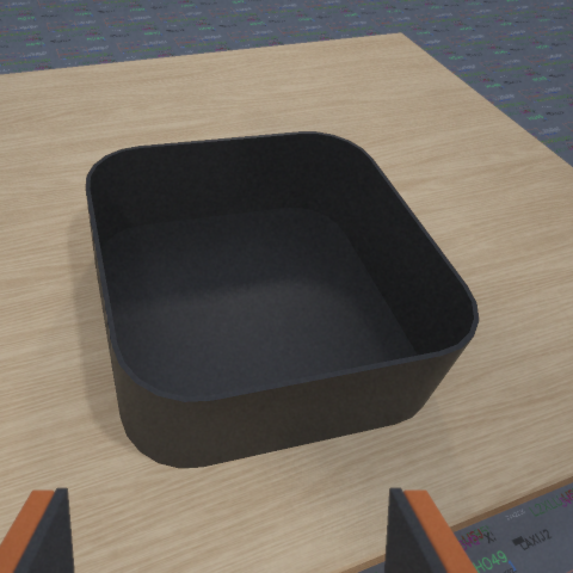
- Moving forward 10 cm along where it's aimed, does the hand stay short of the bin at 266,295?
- yep
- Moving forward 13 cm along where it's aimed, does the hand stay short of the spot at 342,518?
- yep
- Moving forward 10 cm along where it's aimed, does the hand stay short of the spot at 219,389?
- yep
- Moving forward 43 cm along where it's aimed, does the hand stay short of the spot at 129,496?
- nope
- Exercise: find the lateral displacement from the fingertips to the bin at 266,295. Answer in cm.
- right: 3.3 cm
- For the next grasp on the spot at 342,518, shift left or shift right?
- right
